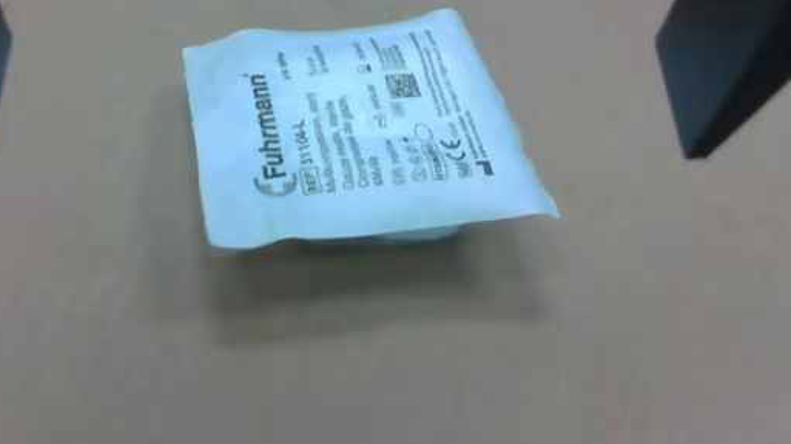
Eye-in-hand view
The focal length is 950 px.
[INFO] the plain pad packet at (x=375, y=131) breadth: 8.1 cm
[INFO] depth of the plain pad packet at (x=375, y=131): 23.9 cm
